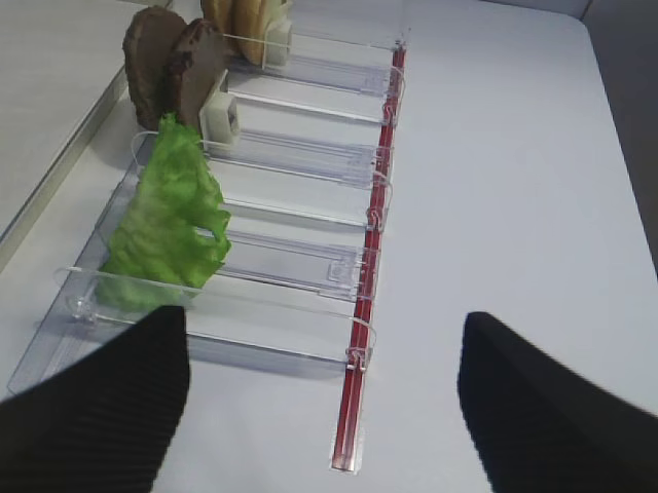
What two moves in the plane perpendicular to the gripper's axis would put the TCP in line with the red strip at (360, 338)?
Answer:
1.9 cm right, 11.0 cm down
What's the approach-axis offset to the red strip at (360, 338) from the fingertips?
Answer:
16.2 cm
